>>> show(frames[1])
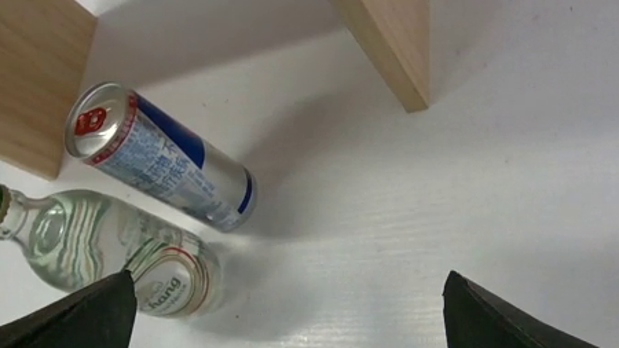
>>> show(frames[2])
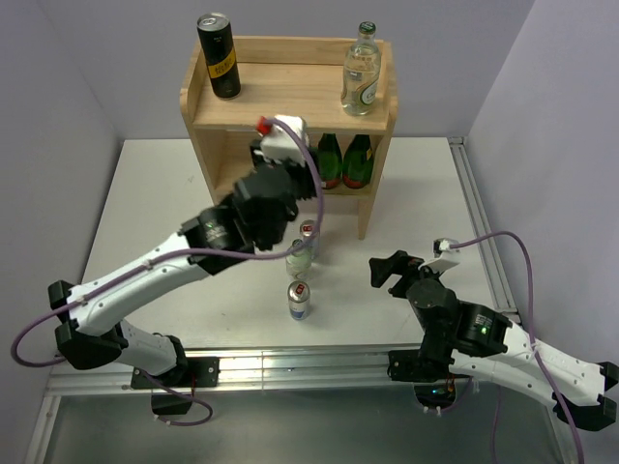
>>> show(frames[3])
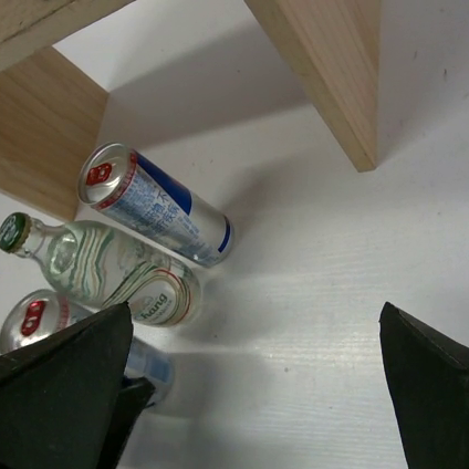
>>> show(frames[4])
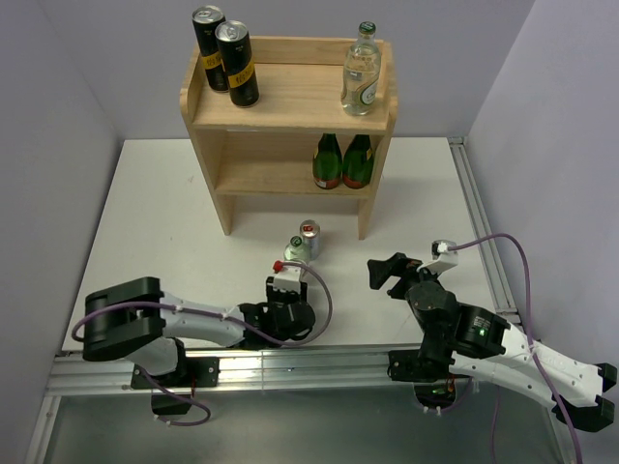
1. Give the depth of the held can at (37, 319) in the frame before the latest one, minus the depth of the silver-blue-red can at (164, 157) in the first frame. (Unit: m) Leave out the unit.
-0.046
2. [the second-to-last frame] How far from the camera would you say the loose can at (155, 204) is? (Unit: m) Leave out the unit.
0.320
